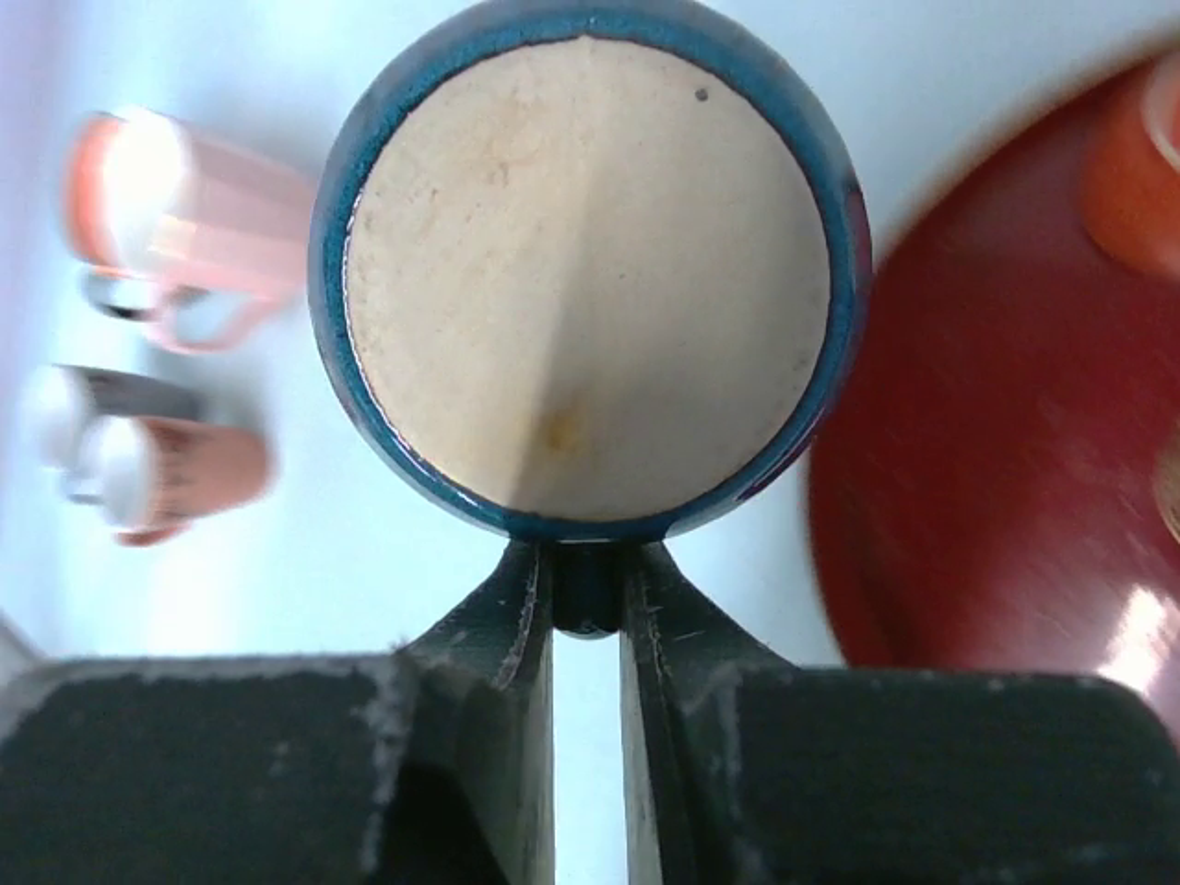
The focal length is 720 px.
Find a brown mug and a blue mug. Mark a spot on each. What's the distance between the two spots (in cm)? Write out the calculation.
Brown mug: pixel (161, 474), depth ≈ 40.7 cm
Blue mug: pixel (743, 78), depth ≈ 8.7 cm
Gap across the image ≈ 27.3 cm
Depth gap = 40.7 − 8.7 = 32.0 cm
Straight-line distance = √(gap across the image² + depth gap²) = √(27.3² + 32.0²) = 42.1 cm
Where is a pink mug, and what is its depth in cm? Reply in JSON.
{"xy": [177, 211], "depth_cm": 34.4}
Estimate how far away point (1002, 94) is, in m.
0.269
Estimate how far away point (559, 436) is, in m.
0.099
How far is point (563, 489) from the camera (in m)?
0.101
